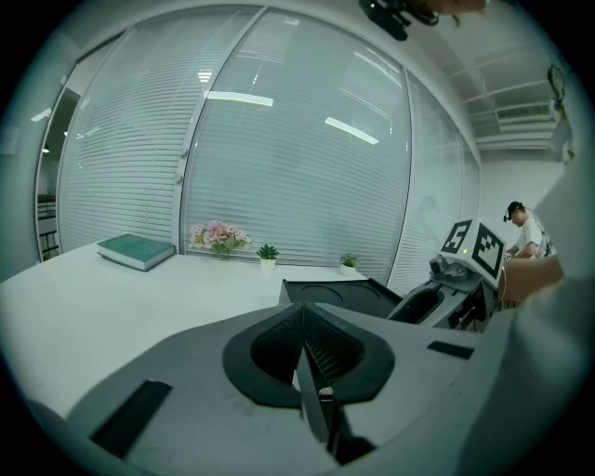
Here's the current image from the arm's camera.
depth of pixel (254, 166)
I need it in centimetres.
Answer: Depth: 46.6cm.
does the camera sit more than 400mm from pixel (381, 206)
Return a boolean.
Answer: True
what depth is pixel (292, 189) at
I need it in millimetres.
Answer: Its depth is about 519mm.
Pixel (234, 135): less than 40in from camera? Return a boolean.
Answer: True
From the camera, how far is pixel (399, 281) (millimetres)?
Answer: 816mm from the camera.
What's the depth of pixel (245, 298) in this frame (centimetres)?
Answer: Looks like 31.6cm.
